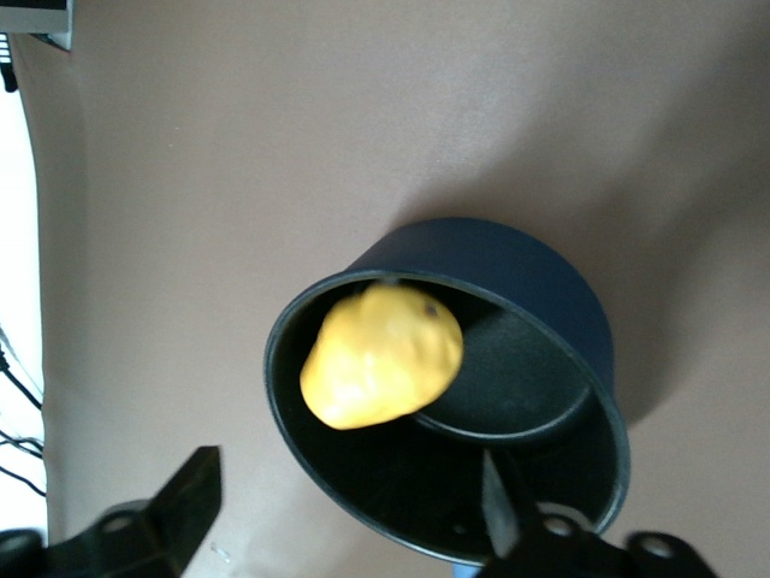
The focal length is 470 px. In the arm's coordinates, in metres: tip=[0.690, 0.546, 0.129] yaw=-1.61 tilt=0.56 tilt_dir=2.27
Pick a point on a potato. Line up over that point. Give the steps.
Potato: at (379, 354)
Spot straight below the gripper: (422, 360)
Gap right in the image: about -0.017 m
Gap up in the image: about 0.004 m
Image right, in the arm's axes = (cos(yaw), sin(yaw)) = (cos(-1.61), sin(-1.61)) = (-0.039, -0.999)
Image up, in the arm's axes = (-sin(yaw), cos(yaw)) = (0.999, -0.039)
Move = gap right * image right + gap up * image up = -0.017 * (-0.039, -0.999) + 0.004 * (0.999, -0.039) = (0.005, 0.017) m
Goal = tip + move = (0.690, 0.546) + (0.005, 0.017) = (0.695, 0.563) m
Length of the move = sqrt(0.005^2 + 0.017^2) = 0.018 m
Lined up to begin with (within 0.02 m)? 0.018 < 0.02, so yes
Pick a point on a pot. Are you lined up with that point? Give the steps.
Pot: at (542, 302)
Spot straight below the gripper: (422, 360)
Gap right in the image: about 0.048 m
Gap up in the image: about 0.042 m
Image right, in the arm's axes = (cos(yaw), sin(yaw)) = (cos(-1.61), sin(-1.61)) = (-0.039, -0.999)
Image up, in the arm's axes = (-sin(yaw), cos(yaw)) = (0.999, -0.039)
Move = gap right * image right + gap up * image up = 0.048 * (-0.039, -0.999) + 0.042 * (0.999, -0.039) = (0.040, -0.050) m
Goal = tip + move = (0.690, 0.546) + (0.040, -0.050) = (0.730, 0.496) m
Length of the move = sqrt(0.040^2 + (-0.050)^2) = 0.064 m
Lined up (within 0.02 m)? 0.064 >= 0.02, so no
